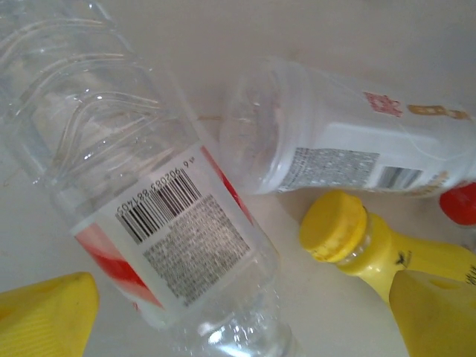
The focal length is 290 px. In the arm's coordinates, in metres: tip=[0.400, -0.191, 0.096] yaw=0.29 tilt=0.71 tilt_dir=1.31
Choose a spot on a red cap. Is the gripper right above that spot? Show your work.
Red cap: at (458, 201)
Going straight down, the gripper lands at: (223, 277)
Error right in the image ~ 0.189 m
Error up in the image ~ 0.032 m
Image right, in the arm's axes = (cos(yaw), sin(yaw)) = (cos(0.29), sin(0.29)) = (0.958, 0.286)
Image up, in the arm's axes = (-sin(yaw), cos(yaw)) = (-0.286, 0.958)
Move = error right * image right + error up * image up = 0.189 * (0.958, 0.286) + 0.032 * (-0.286, 0.958) = (0.172, 0.085) m
New position = tip + move = (0.400, -0.191) + (0.172, 0.085) = (0.572, -0.106) m
Length of the move = sqrt(0.172**2 + 0.085**2) = 0.192 m
Lined up (within 0.02 m)? 0.192 >= 0.02, so no
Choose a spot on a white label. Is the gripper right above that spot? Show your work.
White label: at (179, 230)
Going straight down, the gripper lands at: (223, 277)
Error right in the image ~ -0.017 m
Error up in the image ~ 0.018 m
Image right, in the arm's axes = (cos(yaw), sin(yaw)) = (cos(0.29), sin(0.29)) = (0.958, 0.286)
Image up, in the arm's axes = (-sin(yaw), cos(yaw)) = (-0.286, 0.958)
Move = error right * image right + error up * image up = -0.017 * (0.958, 0.286) + 0.018 * (-0.286, 0.958) = (-0.021, 0.012) m
New position = tip + move = (0.400, -0.191) + (-0.021, 0.012) = (0.379, -0.179) m
Length of the move = sqrt((-0.021)**2 + 0.012**2) = 0.024 m
Lined up (within 0.02 m)? 0.024 >= 0.02, so no
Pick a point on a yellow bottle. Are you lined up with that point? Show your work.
Yellow bottle: at (349, 237)
Going straight down, the gripper lands at: (223, 277)
Error right in the image ~ 0.079 m
Error up in the image ~ 0.011 m
Image right, in the arm's axes = (cos(yaw), sin(yaw)) = (cos(0.29), sin(0.29)) = (0.958, 0.286)
Image up, in the arm's axes = (-sin(yaw), cos(yaw)) = (-0.286, 0.958)
Move = error right * image right + error up * image up = 0.079 * (0.958, 0.286) + 0.011 * (-0.286, 0.958) = (0.073, 0.033) m
New position = tip + move = (0.400, -0.191) + (0.073, 0.033) = (0.473, -0.158) m
Length of the move = sqrt(0.073**2 + 0.033**2) = 0.080 m
Lined up (within 0.02 m)? 0.080 >= 0.02, so no
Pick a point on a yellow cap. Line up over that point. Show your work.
Yellow cap: at (335, 222)
Going straight down, the gripper lands at: (223, 277)
Error right in the image ~ 0.072 m
Error up in the image ~ 0.019 m
Image right, in the arm's axes = (cos(yaw), sin(yaw)) = (cos(0.29), sin(0.29)) = (0.958, 0.286)
Image up, in the arm's axes = (-sin(yaw), cos(yaw)) = (-0.286, 0.958)
Move = error right * image right + error up * image up = 0.072 * (0.958, 0.286) + 0.019 * (-0.286, 0.958) = (0.064, 0.039) m
New position = tip + move = (0.400, -0.191) + (0.064, 0.039) = (0.464, -0.152) m
Length of the move = sqrt(0.064**2 + 0.039**2) = 0.075 m
Lined up before moving (within 0.02 m)? 0.075 >= 0.02, so no
